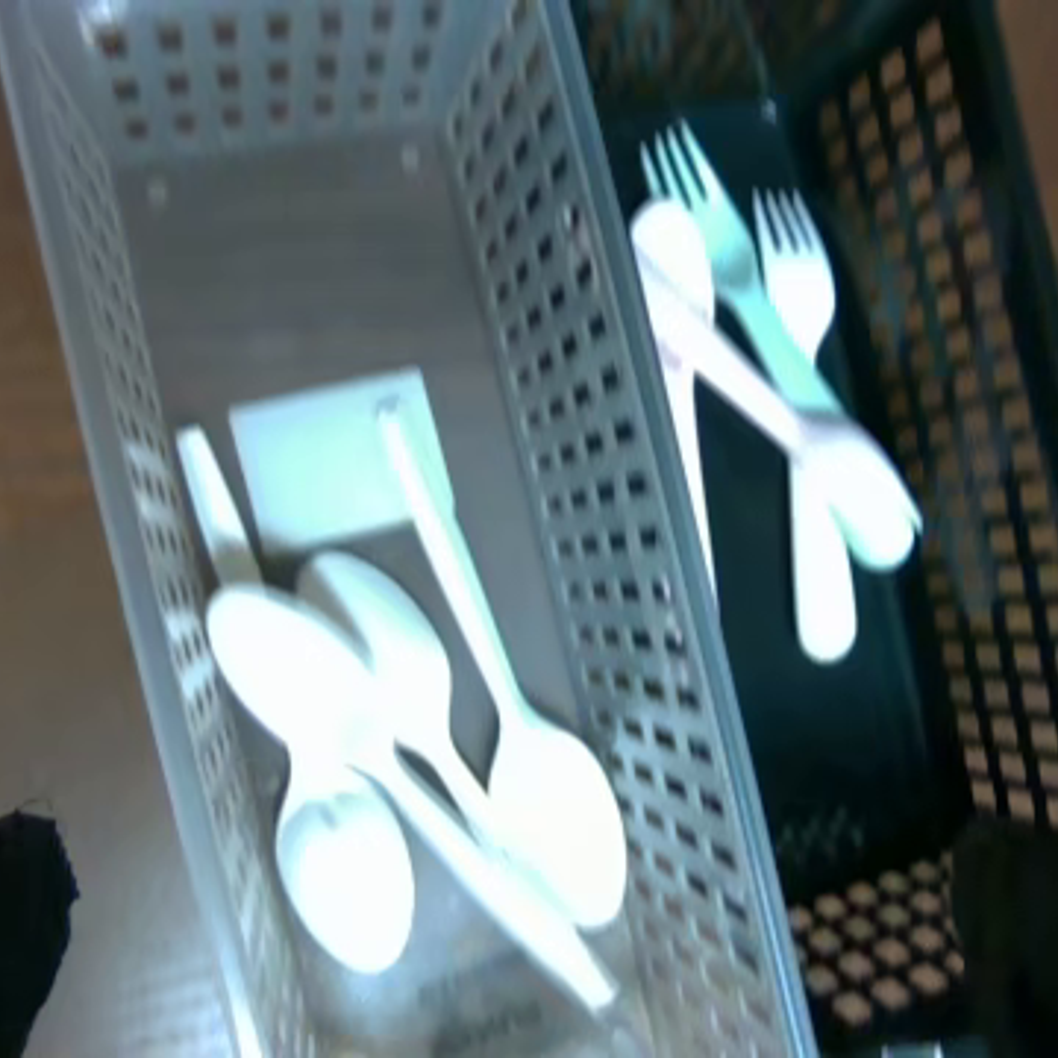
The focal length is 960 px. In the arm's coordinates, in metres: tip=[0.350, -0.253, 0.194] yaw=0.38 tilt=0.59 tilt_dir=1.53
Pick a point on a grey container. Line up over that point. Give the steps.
Grey container: at (321, 180)
Spot straight below the gripper: (322, 695)
Error right in the image ~ -0.004 m
Error up in the image ~ 0.158 m
Image right, in the arm's axes = (cos(yaw), sin(yaw)) = (cos(0.38), sin(0.38)) = (0.929, 0.371)
Image up, in the arm's axes = (-sin(yaw), cos(yaw)) = (-0.371, 0.929)
Move = error right * image right + error up * image up = -0.004 * (0.929, 0.371) + 0.158 * (-0.371, 0.929) = (-0.062, 0.145) m
Target = tip + move = (0.350, -0.253) + (-0.062, 0.145) = (0.288, -0.108) m
Length of the move = sqrt((-0.062)**2 + 0.145**2) = 0.158 m
Lined up to begin with (within 0.02 m)? 0.158 >= 0.02, so no
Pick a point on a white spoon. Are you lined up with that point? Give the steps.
White spoon: at (289, 659)
Spot straight below the gripper: (322, 695)
Error right in the image ~ -0.011 m
Error up in the image ~ 0.011 m
Image right, in the arm's axes = (cos(yaw), sin(yaw)) = (cos(0.38), sin(0.38)) = (0.929, 0.371)
Image up, in the arm's axes = (-sin(yaw), cos(yaw)) = (-0.371, 0.929)
Move = error right * image right + error up * image up = -0.011 * (0.929, 0.371) + 0.011 * (-0.371, 0.929) = (-0.014, 0.006) m
Target = tip + move = (0.350, -0.253) + (-0.014, 0.006) = (0.336, -0.247) m
Length of the move = sqrt((-0.014)**2 + 0.006**2) = 0.015 m
Lined up (within 0.02 m)? 0.015 < 0.02, so yes
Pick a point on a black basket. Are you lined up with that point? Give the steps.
Black basket: at (980, 718)
Spot straight below the gripper: (322, 695)
Error right in the image ~ 0.209 m
Error up in the image ~ -0.009 m
Image right, in the arm's axes = (cos(yaw), sin(yaw)) = (cos(0.38), sin(0.38)) = (0.929, 0.371)
Image up, in the arm's axes = (-sin(yaw), cos(yaw)) = (-0.371, 0.929)
Move = error right * image right + error up * image up = 0.209 * (0.929, 0.371) + (-0.009) * (-0.371, 0.929) = (0.198, 0.069) m
Target = tip + move = (0.350, -0.253) + (0.198, 0.069) = (0.548, -0.184) m
Length of the move = sqrt(0.198**2 + 0.069**2) = 0.210 m
Lined up (within 0.02 m)? 0.210 >= 0.02, so no
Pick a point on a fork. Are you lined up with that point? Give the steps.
Fork: at (680, 174)
Spot straight below the gripper: (322, 695)
Error right in the image ~ 0.108 m
Error up in the image ~ 0.166 m
Image right, in the arm's axes = (cos(yaw), sin(yaw)) = (cos(0.38), sin(0.38)) = (0.929, 0.371)
Image up, in the arm's axes = (-sin(yaw), cos(yaw)) = (-0.371, 0.929)
Move = error right * image right + error up * image up = 0.108 * (0.929, 0.371) + 0.166 * (-0.371, 0.929) = (0.039, 0.194) m
Target = tip + move = (0.350, -0.253) + (0.039, 0.194) = (0.389, -0.059) m
Length of the move = sqrt(0.039**2 + 0.194**2) = 0.198 m
Lined up (within 0.02 m)? 0.198 >= 0.02, so no
